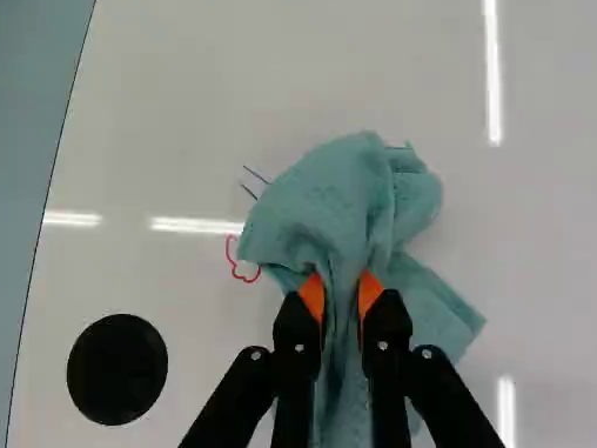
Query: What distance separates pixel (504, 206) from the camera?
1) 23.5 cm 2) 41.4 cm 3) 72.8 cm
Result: 1
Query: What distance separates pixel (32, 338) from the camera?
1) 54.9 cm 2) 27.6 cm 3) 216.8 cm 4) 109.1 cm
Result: 2
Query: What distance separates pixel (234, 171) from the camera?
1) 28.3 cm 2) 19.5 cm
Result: 1
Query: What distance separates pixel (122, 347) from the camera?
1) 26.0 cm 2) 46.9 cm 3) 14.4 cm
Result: 1
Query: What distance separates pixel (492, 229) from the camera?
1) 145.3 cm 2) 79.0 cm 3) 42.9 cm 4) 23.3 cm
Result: 4
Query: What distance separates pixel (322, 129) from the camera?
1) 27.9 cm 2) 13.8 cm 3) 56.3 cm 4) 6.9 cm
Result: 1
